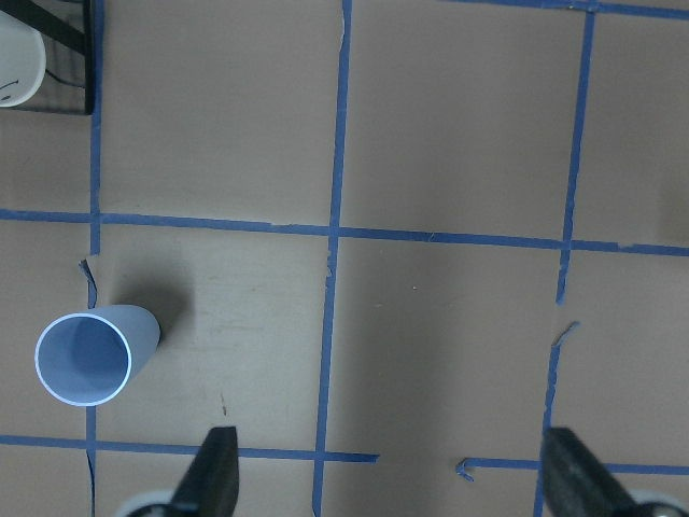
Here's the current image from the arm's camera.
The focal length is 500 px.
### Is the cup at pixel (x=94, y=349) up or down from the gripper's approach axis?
Down.

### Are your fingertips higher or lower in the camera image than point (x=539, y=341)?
Lower.

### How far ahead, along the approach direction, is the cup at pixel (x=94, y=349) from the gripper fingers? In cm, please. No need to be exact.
31 cm.

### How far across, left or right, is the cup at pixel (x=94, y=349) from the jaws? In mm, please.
Left 259 mm.

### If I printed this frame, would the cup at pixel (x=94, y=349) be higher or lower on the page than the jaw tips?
Higher.

